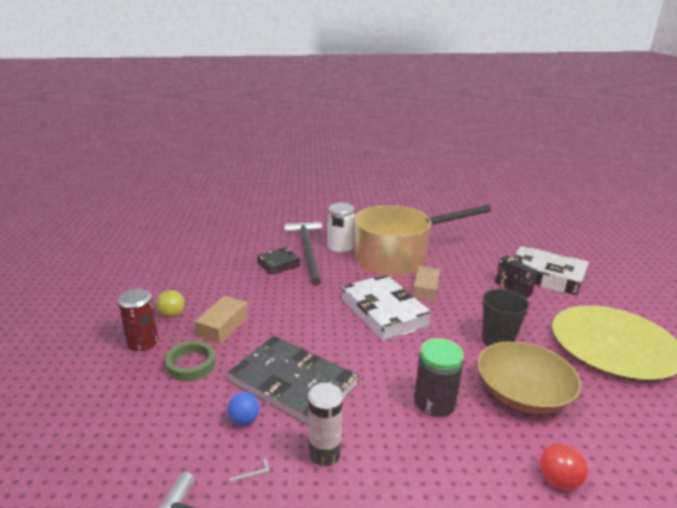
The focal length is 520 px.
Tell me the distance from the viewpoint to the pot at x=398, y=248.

1.34 meters

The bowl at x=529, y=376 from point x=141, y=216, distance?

1.25 meters

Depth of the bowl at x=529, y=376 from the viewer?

1.04 meters

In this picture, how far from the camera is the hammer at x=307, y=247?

1.45 meters

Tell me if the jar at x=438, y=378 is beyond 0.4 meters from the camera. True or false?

true

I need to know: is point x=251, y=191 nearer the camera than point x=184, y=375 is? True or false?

false

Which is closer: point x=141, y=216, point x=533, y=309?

point x=533, y=309

